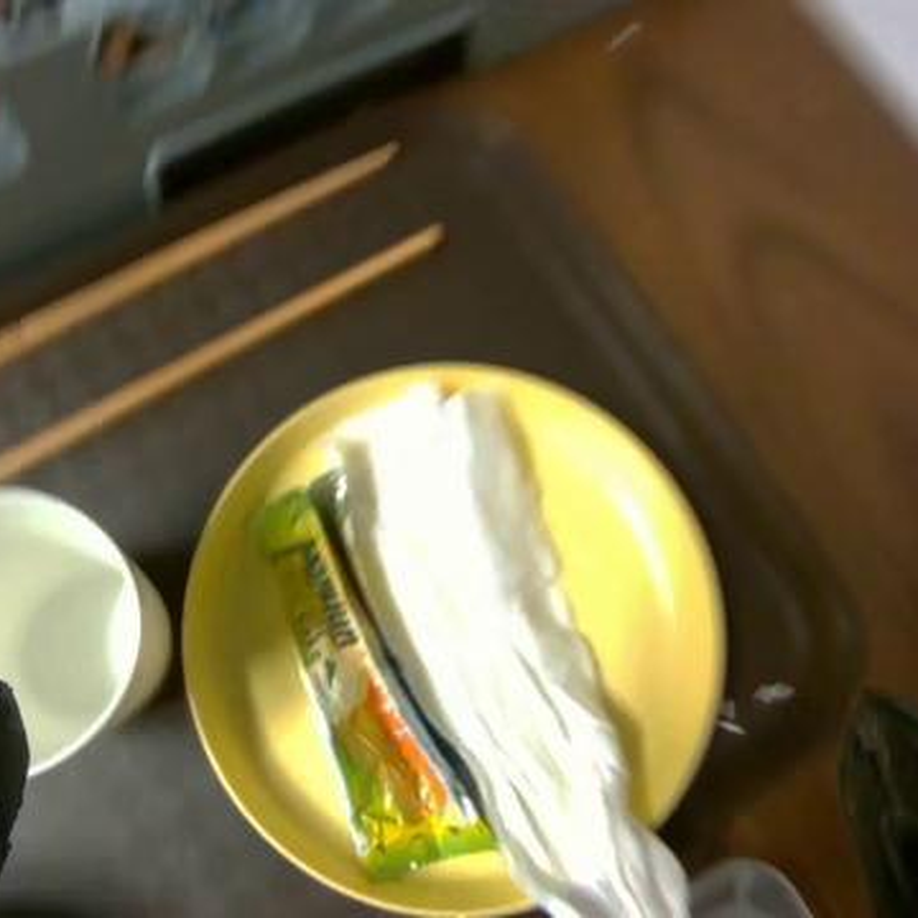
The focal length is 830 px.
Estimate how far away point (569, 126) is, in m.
0.369
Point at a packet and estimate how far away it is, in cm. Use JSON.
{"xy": [414, 817], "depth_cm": 27.4}
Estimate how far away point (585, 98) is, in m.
0.374
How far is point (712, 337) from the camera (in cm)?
34.5
